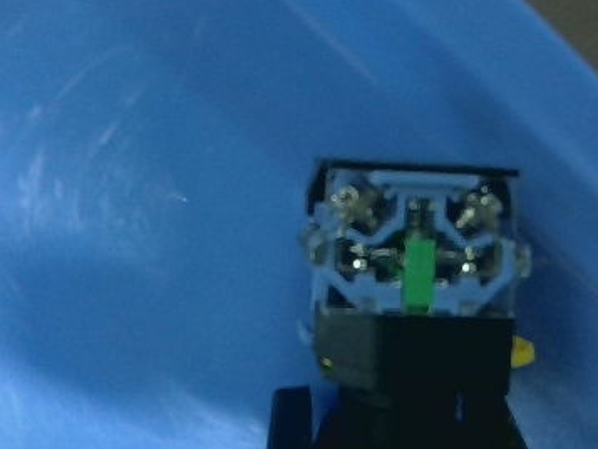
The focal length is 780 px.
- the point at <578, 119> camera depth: 12.8 cm
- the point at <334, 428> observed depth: 14.0 cm
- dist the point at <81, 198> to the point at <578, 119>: 9.1 cm
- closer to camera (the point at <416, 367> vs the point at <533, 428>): the point at <416, 367>
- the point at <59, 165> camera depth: 14.7 cm
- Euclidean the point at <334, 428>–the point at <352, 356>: 1.5 cm
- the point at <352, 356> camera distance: 13.3 cm
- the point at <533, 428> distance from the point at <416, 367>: 4.9 cm
